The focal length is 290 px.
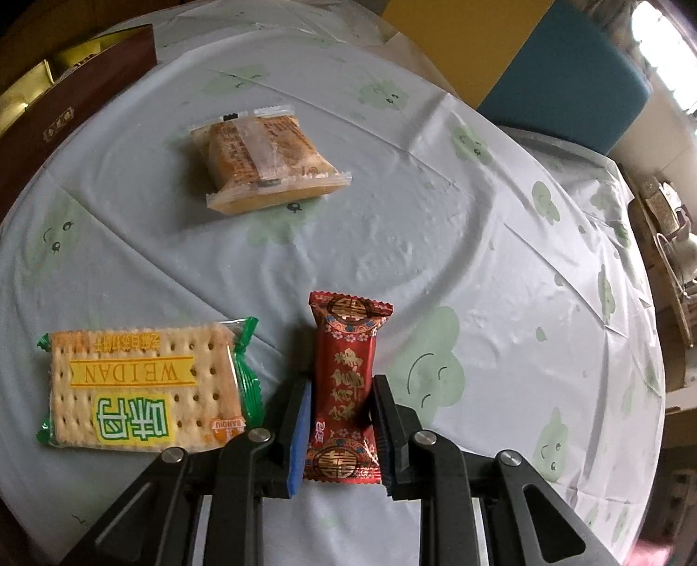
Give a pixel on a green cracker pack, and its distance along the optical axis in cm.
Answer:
[142,391], 7.8 cm

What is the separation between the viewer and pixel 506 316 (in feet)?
0.530

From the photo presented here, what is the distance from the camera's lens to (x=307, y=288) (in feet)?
0.436

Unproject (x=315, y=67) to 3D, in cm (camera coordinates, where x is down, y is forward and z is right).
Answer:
(-21.2, 22.0, -2.9)

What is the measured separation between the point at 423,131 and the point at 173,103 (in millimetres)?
205

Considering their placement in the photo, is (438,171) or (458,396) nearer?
(458,396)

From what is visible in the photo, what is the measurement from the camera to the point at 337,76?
0.725ft

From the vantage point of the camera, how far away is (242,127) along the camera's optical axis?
13.8 centimetres

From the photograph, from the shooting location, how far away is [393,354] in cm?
13.1

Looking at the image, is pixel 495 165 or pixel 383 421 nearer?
pixel 383 421

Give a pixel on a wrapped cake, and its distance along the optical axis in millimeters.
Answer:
(263, 161), 126 millimeters

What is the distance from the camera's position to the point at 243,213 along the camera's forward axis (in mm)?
139

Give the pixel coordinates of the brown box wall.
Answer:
(49, 126)

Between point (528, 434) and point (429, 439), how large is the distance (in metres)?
0.117

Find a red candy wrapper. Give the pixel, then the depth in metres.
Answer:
[345, 387], 0.104 metres

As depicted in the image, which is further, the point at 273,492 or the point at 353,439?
the point at 353,439

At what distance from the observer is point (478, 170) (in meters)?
0.214

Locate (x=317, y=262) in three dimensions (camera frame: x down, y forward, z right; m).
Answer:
(-0.010, 0.140, -0.015)

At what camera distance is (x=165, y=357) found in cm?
8.6

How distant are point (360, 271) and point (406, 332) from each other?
0.038 m

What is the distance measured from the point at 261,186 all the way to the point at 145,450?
0.122m

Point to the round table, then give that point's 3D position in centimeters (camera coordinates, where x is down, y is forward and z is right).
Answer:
(482, 224), at (-4.4, 18.8, 9.7)

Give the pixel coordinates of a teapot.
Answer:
[692, 247]
